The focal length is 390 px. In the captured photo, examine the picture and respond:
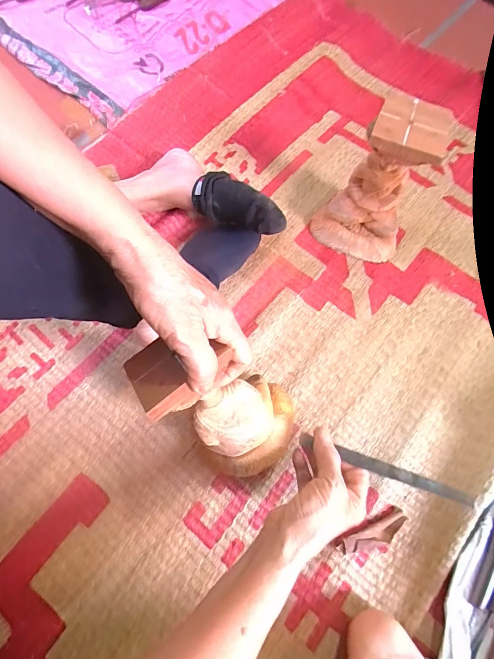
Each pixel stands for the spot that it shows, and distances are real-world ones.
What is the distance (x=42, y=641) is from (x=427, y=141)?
0.643 m

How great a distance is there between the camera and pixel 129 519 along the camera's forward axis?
424 mm

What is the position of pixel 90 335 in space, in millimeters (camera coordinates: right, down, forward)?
(-202, 7, 502)

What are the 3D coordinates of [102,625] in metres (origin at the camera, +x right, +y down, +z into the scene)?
(-0.145, 0.297, 0.389)

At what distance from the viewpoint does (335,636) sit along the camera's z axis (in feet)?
1.290

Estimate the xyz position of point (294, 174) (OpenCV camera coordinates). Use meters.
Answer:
(0.072, -0.235, 0.590)

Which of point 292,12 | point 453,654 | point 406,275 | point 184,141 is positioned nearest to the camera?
point 453,654

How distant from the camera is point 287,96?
63.2 centimetres

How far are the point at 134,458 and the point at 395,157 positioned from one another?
442 mm

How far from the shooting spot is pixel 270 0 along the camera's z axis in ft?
2.264

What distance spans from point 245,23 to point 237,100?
0.555 feet

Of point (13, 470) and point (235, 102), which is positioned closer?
point (13, 470)

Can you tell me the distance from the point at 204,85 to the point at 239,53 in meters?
0.094

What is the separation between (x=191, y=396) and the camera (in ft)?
0.974

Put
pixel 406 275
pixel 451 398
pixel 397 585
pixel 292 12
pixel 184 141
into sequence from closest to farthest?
1. pixel 397 585
2. pixel 451 398
3. pixel 406 275
4. pixel 184 141
5. pixel 292 12

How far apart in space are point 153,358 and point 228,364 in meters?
0.064

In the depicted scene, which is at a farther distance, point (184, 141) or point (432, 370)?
point (184, 141)

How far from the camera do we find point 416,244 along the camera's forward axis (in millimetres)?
560

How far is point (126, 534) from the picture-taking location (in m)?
0.419

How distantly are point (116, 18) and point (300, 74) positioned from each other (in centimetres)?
34.3

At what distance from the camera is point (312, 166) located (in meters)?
0.593

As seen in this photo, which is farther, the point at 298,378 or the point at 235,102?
the point at 235,102

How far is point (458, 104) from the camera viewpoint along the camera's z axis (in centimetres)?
64.6
